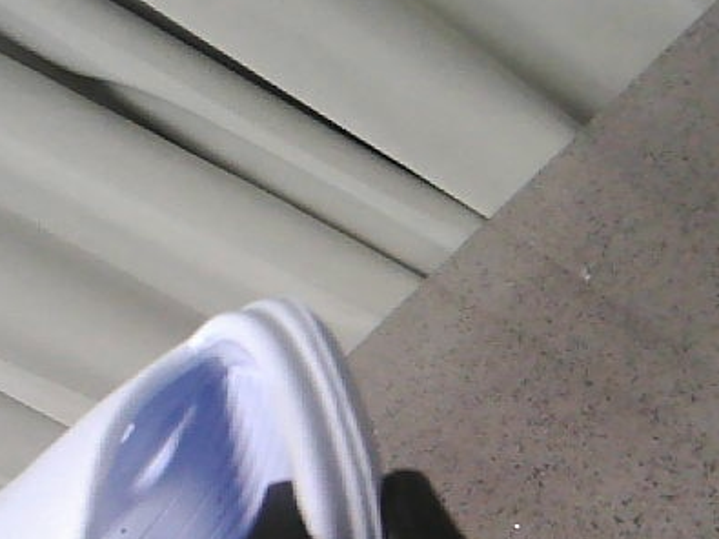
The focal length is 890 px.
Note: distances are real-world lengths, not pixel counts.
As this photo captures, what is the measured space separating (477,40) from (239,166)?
0.646 ft

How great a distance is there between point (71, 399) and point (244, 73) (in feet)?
1.188

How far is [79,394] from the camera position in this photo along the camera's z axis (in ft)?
2.609

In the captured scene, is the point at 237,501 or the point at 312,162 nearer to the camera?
the point at 237,501

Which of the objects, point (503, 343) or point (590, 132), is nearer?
point (503, 343)

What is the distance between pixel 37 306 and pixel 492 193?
1.285ft

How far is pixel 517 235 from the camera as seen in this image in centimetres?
60.1

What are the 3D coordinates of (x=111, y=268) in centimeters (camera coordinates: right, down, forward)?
(-21.3, -0.1, 76.4)

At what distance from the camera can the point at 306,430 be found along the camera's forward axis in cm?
10.9

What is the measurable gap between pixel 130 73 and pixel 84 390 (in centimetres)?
31.2

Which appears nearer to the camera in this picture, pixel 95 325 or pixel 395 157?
pixel 395 157

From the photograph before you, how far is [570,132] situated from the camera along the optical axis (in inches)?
23.95

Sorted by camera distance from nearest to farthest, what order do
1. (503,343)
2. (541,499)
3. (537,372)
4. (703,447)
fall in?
1. (703,447)
2. (541,499)
3. (537,372)
4. (503,343)

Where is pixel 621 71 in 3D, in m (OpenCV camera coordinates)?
(0.171, -0.129, 0.593)

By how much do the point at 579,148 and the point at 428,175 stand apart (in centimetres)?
10.6

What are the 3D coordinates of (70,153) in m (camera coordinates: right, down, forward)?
(-0.212, -0.084, 0.654)

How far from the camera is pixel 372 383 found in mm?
684

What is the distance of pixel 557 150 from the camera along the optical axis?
2.013ft

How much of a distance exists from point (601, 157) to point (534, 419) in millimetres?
179

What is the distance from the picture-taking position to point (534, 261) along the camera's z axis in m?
0.567

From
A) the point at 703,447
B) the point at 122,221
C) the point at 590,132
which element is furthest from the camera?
the point at 122,221

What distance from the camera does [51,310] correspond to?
75.3cm

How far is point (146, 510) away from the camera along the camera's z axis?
0.173 metres
